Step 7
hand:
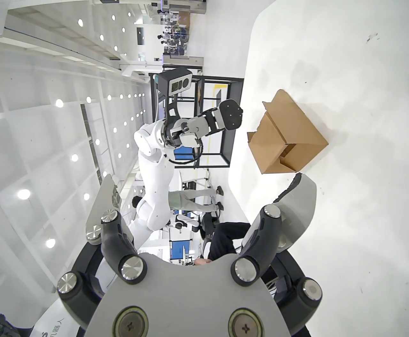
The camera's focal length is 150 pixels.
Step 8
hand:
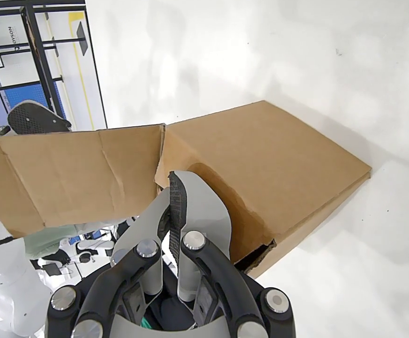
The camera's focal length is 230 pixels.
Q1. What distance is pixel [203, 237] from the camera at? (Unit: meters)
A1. 0.08 meters

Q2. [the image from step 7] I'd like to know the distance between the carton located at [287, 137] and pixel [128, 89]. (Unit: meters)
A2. 6.82 meters

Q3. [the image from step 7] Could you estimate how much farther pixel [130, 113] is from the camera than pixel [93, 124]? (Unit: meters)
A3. 1.51 meters

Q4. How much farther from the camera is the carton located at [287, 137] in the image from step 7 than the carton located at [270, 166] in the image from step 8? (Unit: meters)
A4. 0.12 meters

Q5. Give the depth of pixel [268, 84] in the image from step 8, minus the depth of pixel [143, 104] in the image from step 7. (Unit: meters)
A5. -6.08 meters

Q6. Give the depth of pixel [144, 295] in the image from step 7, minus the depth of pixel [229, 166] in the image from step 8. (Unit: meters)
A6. -0.05 meters

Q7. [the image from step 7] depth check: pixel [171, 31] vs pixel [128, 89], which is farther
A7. pixel [128, 89]

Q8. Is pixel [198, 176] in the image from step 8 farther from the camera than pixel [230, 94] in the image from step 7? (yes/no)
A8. no

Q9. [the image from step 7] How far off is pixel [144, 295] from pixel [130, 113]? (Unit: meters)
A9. 6.77 meters

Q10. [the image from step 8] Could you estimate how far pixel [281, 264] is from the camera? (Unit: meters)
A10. 0.19 meters

